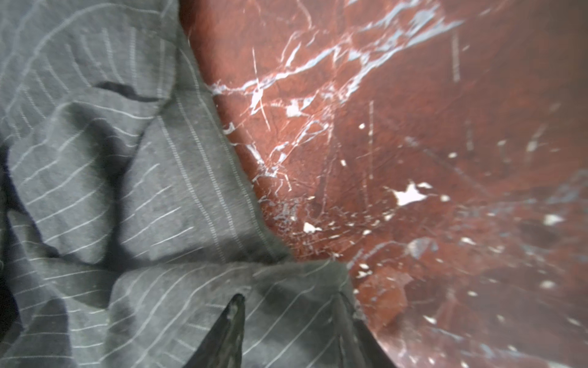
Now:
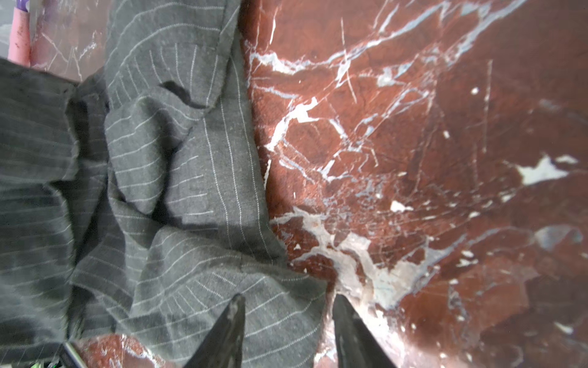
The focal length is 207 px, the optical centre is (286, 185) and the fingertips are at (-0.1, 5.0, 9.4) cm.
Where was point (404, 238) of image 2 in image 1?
[315, 256]
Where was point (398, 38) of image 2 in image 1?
[302, 73]
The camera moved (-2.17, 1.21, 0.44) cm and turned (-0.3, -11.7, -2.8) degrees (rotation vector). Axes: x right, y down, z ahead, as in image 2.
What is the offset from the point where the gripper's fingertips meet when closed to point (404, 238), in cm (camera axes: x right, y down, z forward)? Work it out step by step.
Match in image 1: (315, 256)
Lens distortion: small
With the camera's turn undone = (315, 256) rotated by (0.3, 11.7, 2.8) degrees = (356, 261)
Disparity in x = 356 - 404 = -48 px
Pixels from centre = 356 - 286 = 70 px
Depth = (focal length * move right - pixels from centre * move ahead) / disparity = (207 * (-2.17) - 70 * 0.44) / (-48) = (-449.19 - 30.8) / (-48) = -479.99 / (-48) = 10.0 cm
Right of the camera: about 5.7 cm
Down from the camera: about 2.4 cm
Offset = (right, down, depth) - fingertips = (5.7, 2.4, 10.0) - (-0.1, 5.0, 9.4) = (5.8, -2.6, 0.6) cm
Would closing now pinch that exact spot? no
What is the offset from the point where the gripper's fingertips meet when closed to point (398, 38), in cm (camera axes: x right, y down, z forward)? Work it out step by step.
Match in image 1: (302, 73)
Lens distortion: small
With the camera's turn undone = (302, 73) rotated by (0.3, 11.7, 2.8) degrees = (352, 69)
Disparity in x = 352 - 398 = -46 px
Pixels from centre = 352 - 286 = 66 px
Depth = (focal length * move right - pixels from centre * move ahead) / disparity = (207 * (-2.17) - 66 * 0.44) / (-46) = (-449.19 - 29.04) / (-46) = -478.23 / (-46) = 10.4 cm
Right of the camera: about 5.6 cm
Down from the camera: about -6.9 cm
Offset = (right, down, depth) - fingertips = (5.6, -6.9, 10.4) - (-0.1, 5.0, 9.4) = (5.7, -11.9, 1.0) cm
Would closing now pinch that exact spot? no
